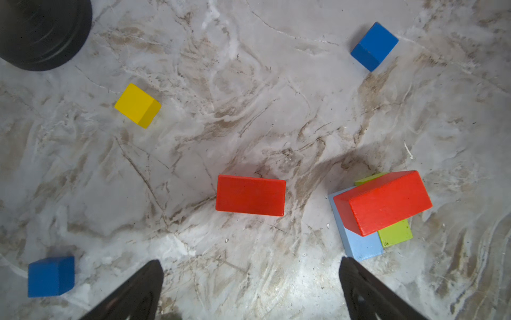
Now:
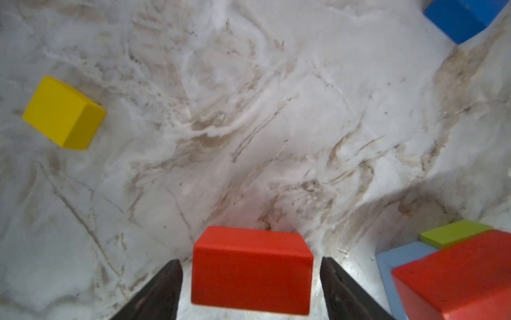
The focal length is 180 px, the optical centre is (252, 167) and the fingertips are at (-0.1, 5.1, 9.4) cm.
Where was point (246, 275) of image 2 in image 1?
[248, 193]
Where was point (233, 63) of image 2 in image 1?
[240, 79]
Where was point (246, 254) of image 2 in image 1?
[248, 182]
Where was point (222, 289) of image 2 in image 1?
[234, 201]
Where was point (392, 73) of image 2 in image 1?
[334, 86]
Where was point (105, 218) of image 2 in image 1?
[156, 172]
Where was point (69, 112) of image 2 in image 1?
[143, 103]
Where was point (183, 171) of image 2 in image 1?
[208, 142]
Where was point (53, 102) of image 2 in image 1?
[134, 97]
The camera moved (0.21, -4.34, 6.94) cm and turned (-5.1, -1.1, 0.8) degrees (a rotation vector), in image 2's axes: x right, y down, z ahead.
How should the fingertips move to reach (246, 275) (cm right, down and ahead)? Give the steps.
Match in image 1: (248, 193)
Lens distortion: small
Without the rotation = (248, 193) rotated by (5.1, 1.1, -0.8) degrees = (252, 177)
Shift in y = 177 − 275 = -98 px
Pixels from centre = 177 − 167 = 10 px
Depth = (focal length × move down − pixels from centre × move ahead) ÷ shift = (180 × (-4.34) − 10 × 6.94) ÷ (-98) = (-781.2 − 69.4) ÷ (-98) = -850.6 ÷ (-98) = 8.7 cm
Right of the camera ≈ -0.3 cm
Down from the camera ≈ 4.8 cm
Offset = (right, down, depth) − fingertips = (-0.3, 4.8, 8.7) − (-0.1, 5.1, 9.4) = (-0.2, -0.3, -0.7) cm
Between the fingers? yes
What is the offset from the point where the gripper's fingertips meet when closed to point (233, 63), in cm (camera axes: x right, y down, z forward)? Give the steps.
Match in image 1: (240, 79)
Lens distortion: small
Without the rotation = (240, 79) rotated by (5.1, 1.1, -0.8) degrees = (242, 58)
Shift in x = 242 − 233 = 9 px, too small to triangulate
Depth ≈ 11.7 cm
Right of the camera ≈ -1.3 cm
Down from the camera ≈ -6.3 cm
Offset = (right, down, depth) − fingertips = (-1.3, -6.3, 11.7) − (-0.1, 5.1, 9.4) = (-1.2, -11.4, 2.3) cm
Between the fingers? no
